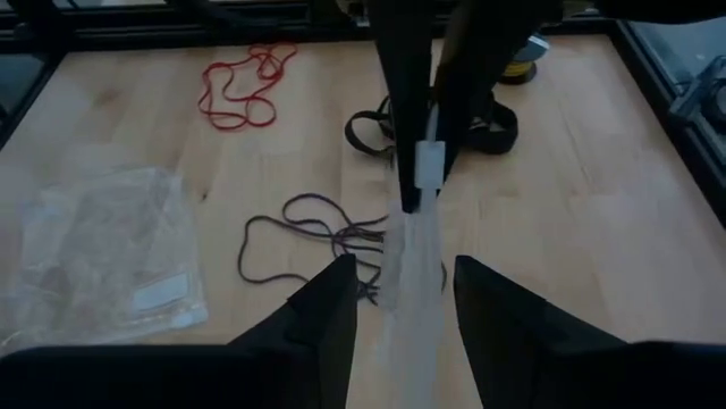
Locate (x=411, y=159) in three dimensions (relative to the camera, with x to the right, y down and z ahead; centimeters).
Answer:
(1.5, -1.5, 12.0)

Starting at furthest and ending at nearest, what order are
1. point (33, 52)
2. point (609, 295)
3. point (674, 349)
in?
1. point (33, 52)
2. point (609, 295)
3. point (674, 349)

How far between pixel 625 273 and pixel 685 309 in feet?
0.154

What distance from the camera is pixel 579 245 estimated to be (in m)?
0.322

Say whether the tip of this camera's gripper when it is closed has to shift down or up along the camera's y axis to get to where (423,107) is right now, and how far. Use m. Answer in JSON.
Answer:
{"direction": "up", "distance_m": 0.049}

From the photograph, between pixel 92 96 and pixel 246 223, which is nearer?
pixel 246 223

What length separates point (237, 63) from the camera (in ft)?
1.527

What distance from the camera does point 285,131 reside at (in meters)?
0.403

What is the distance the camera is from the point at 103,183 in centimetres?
37.0

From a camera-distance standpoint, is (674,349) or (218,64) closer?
(674,349)

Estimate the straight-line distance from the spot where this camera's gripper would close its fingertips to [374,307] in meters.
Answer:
0.198

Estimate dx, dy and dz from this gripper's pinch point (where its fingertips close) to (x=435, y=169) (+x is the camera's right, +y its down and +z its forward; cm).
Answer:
(1.1, -3.0, 0.5)

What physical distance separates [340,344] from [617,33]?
1.868 feet

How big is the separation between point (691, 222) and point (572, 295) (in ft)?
0.476

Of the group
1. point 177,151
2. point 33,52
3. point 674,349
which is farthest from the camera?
point 33,52

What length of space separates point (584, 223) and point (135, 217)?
1.375 feet

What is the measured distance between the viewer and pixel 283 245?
0.329 m

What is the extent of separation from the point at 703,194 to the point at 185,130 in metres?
0.531

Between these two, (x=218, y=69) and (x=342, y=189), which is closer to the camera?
(x=342, y=189)

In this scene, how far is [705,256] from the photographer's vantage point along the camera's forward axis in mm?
313

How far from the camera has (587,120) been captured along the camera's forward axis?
403 millimetres

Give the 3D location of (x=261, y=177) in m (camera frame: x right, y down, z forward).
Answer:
(-0.105, -0.028, 0.370)

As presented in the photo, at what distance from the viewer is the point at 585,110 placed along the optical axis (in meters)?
0.411

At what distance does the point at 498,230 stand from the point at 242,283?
23.0 cm

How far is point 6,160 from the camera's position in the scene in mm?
390

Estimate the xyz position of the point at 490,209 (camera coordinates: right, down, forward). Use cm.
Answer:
(11.7, 0.4, 34.4)

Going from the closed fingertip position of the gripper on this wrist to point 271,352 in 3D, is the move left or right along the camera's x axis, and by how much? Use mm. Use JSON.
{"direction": "left", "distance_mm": 21}
